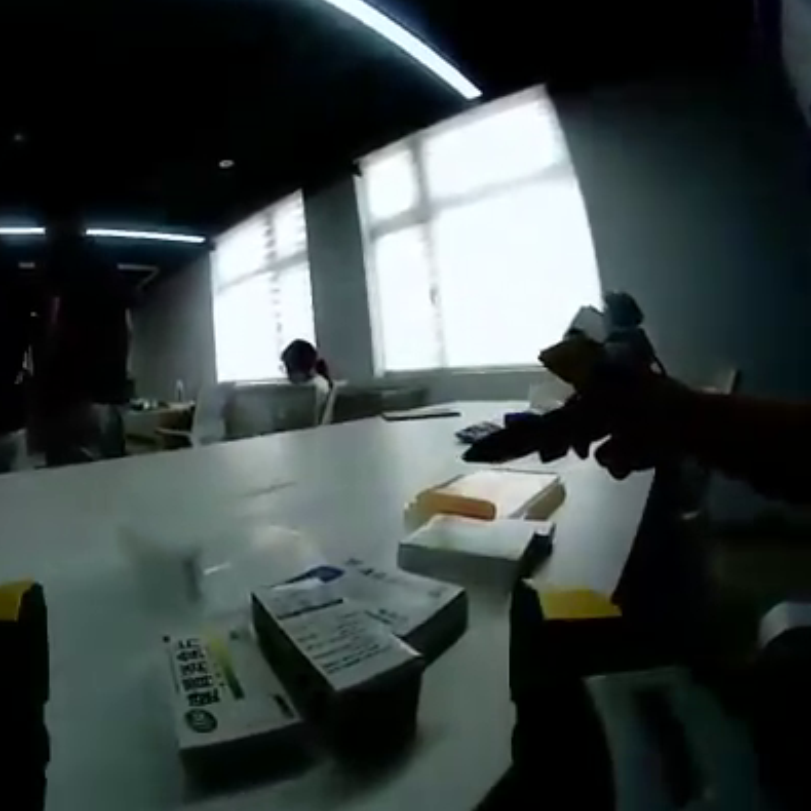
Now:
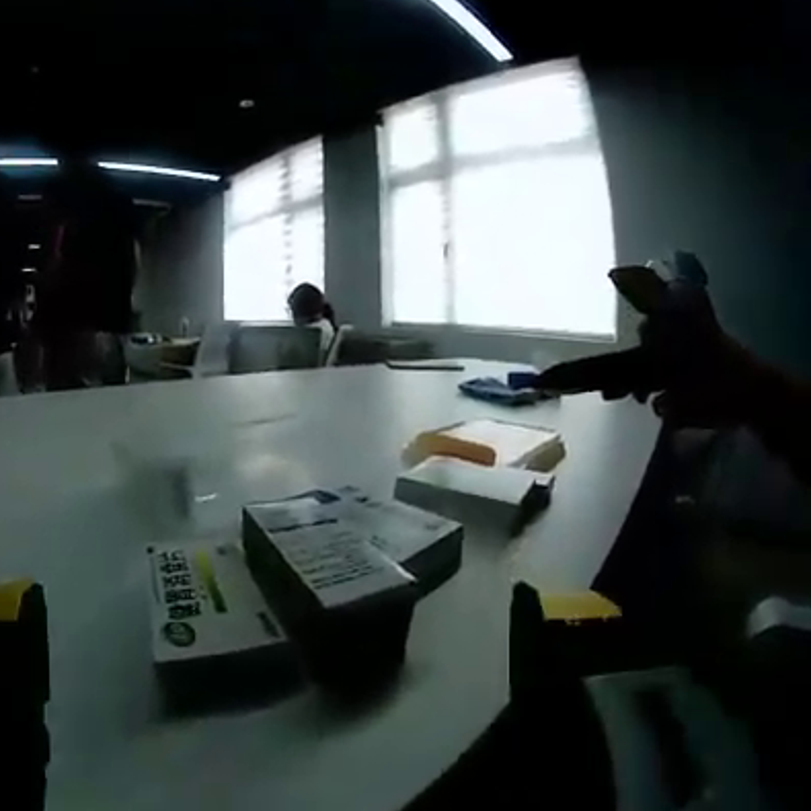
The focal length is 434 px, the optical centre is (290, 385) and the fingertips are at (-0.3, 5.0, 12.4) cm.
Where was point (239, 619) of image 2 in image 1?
[257, 703]
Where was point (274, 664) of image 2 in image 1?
[291, 742]
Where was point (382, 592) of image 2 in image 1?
[391, 670]
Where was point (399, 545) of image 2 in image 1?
[405, 615]
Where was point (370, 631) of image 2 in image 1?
[380, 706]
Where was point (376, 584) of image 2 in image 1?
[384, 663]
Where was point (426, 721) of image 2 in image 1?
[435, 785]
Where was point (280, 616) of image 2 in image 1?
[294, 698]
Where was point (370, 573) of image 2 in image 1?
[377, 653]
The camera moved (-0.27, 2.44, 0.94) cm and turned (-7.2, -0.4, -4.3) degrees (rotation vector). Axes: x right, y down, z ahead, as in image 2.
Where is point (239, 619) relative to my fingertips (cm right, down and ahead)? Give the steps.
Match in image 1: (257, 703)
Lens distortion: too large to triangulate
Estimated depth ≈ 19.0 cm
Right of the camera ≈ -2.5 cm
Down from the camera ≈ 11.5 cm
From the fingertips = (right, down, depth) - fingertips = (-2.5, 11.5, 19.0) - (-0.3, 5.0, 12.4) = (-2.2, 6.5, 6.6) cm
Between the fingers? no
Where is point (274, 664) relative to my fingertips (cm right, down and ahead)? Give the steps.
Match in image 1: (291, 742)
Lens distortion: too large to triangulate
Estimated depth ≈ 17.5 cm
Right of the camera ≈ -0.8 cm
Down from the camera ≈ 13.2 cm
From the fingertips = (right, down, depth) - fingertips = (-0.8, 13.2, 17.5) - (-0.3, 5.0, 12.4) = (-0.5, 8.2, 5.1) cm
Between the fingers? no
